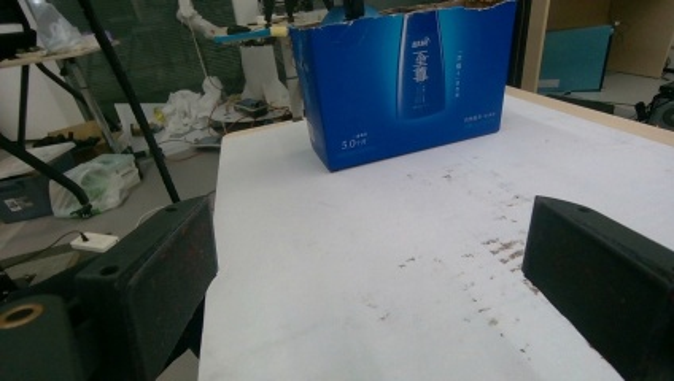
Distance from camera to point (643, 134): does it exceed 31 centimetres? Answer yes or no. Yes.
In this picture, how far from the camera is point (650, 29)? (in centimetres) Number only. 268.7
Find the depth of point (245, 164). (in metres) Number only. 0.496
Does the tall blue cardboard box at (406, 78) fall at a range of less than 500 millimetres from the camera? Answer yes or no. Yes.
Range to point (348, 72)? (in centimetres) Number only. 37.8
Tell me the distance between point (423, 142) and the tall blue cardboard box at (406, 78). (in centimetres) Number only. 8.8
